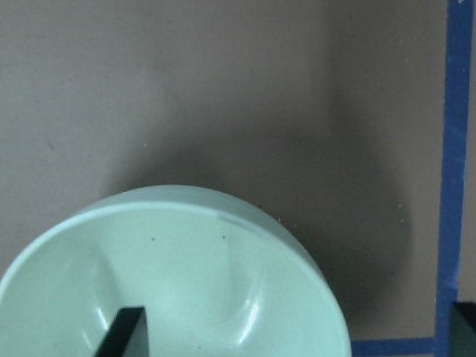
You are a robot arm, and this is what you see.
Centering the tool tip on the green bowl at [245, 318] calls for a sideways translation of 17 mm left.
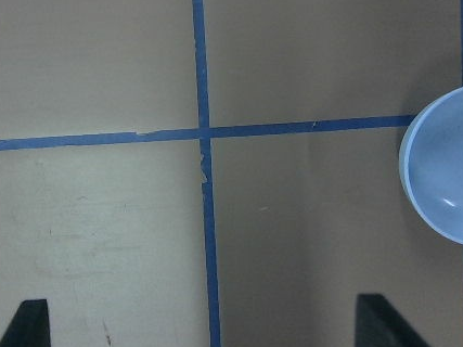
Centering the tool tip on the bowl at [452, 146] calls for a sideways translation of 252 mm right.
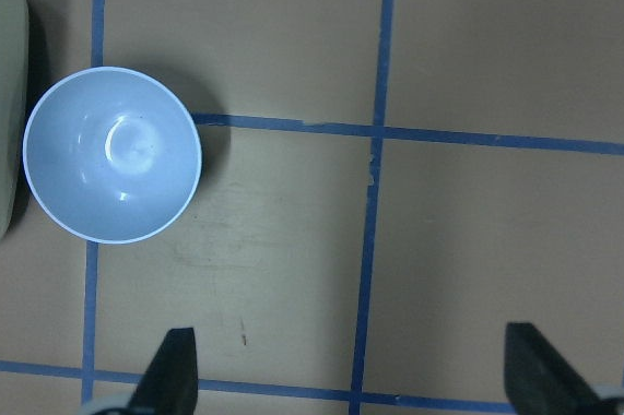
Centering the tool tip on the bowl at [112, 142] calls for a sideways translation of 183 mm left.
